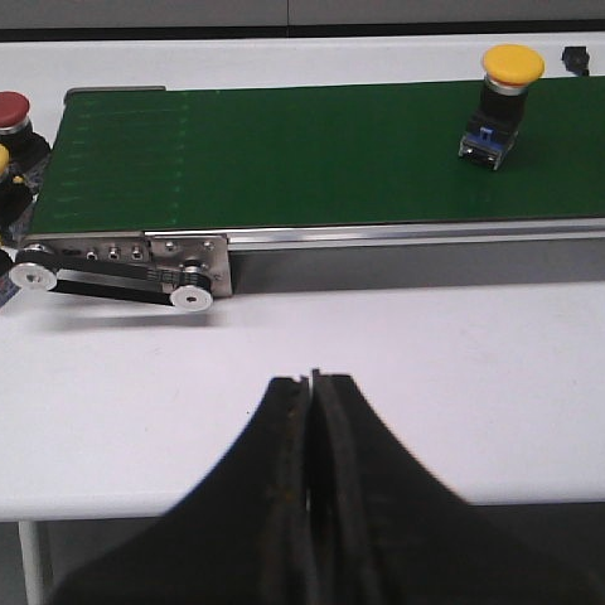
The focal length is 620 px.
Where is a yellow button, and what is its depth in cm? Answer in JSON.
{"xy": [512, 63], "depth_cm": 39.5}
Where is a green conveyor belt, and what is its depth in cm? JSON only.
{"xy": [148, 160], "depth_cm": 44.0}
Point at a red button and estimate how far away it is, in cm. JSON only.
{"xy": [1, 110], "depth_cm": 46.6}
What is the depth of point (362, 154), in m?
0.443
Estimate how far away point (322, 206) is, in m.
0.412
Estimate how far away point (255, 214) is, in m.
0.407
